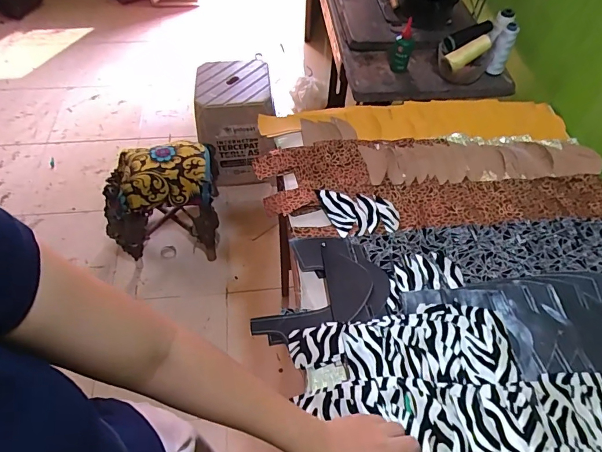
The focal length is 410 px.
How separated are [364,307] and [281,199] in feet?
0.859

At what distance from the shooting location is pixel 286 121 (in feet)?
2.862

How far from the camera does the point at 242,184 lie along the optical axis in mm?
1757

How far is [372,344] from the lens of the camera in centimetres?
56.7

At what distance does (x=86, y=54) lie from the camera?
2.451m

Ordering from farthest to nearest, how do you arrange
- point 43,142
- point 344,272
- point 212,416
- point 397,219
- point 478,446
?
point 43,142, point 397,219, point 344,272, point 478,446, point 212,416

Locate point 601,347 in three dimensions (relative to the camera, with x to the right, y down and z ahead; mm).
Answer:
(423, 172, 577)

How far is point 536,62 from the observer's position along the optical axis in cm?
96.9

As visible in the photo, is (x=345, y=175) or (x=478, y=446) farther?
(x=345, y=175)

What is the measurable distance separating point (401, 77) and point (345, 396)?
0.763 m

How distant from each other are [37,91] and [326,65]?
1641 mm

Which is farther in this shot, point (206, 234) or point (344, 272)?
point (206, 234)

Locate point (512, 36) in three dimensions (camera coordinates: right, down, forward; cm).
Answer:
(48.5, -43.4, 93.9)

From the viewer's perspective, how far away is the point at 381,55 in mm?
1048

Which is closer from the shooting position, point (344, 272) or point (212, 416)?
point (212, 416)

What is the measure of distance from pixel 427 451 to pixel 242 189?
55.11 inches

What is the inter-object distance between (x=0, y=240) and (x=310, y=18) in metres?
2.720

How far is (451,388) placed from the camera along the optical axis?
1.769 feet

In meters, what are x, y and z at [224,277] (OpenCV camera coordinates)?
(-0.285, 0.191, 1.524)

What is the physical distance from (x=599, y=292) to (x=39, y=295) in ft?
2.386

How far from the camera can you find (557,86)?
2.926 feet

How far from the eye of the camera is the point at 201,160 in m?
1.350

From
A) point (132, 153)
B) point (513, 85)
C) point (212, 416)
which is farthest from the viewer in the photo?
point (132, 153)
